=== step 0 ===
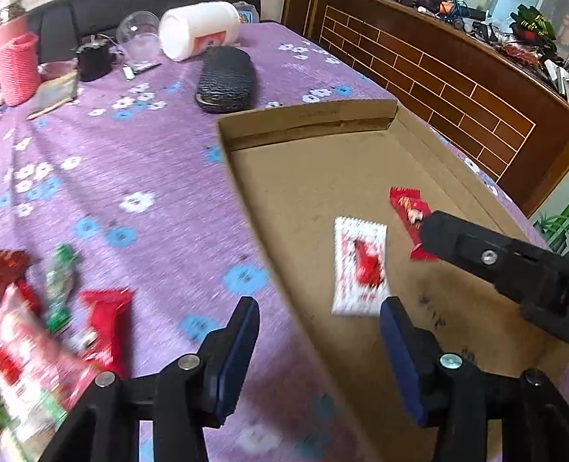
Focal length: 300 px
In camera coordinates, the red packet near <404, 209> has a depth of 0.225 meters.
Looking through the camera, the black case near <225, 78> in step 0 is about 0.292 meters away.
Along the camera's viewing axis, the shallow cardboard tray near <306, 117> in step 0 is 0.269 meters out.
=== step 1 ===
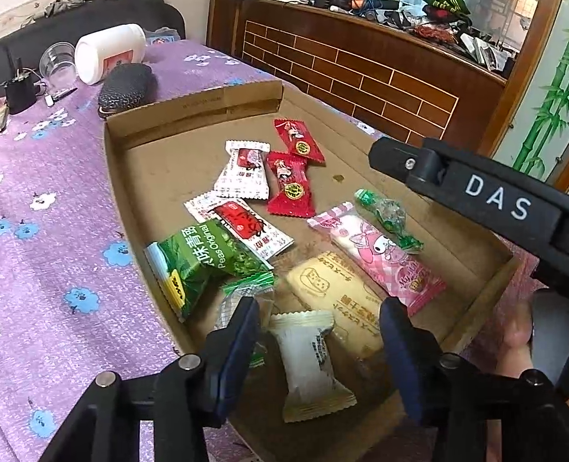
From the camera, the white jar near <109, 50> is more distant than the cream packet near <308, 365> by 0.212 meters.
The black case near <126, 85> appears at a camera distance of 0.290 meters.
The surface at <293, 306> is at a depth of 0.164 meters.
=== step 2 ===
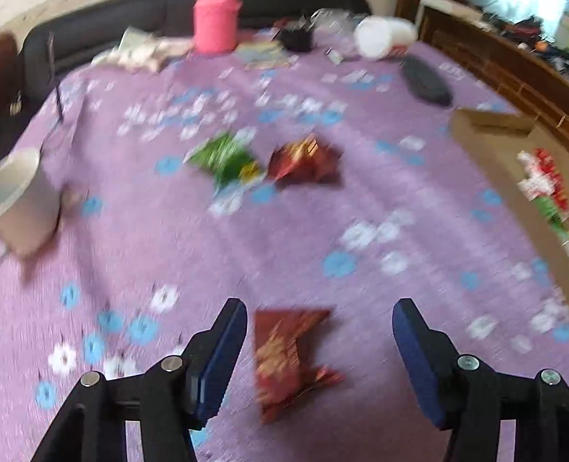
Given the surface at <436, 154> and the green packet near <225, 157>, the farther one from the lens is the surface at <436, 154>.
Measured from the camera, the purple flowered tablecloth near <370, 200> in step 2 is 0.254 meters away.
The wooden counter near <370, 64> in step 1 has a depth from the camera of 0.770 meters.
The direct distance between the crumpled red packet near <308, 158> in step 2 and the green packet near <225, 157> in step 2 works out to 0.071 meters.
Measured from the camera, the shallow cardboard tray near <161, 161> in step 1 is 0.246 meters away.
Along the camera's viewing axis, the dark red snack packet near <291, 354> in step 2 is 0.165 meters out.
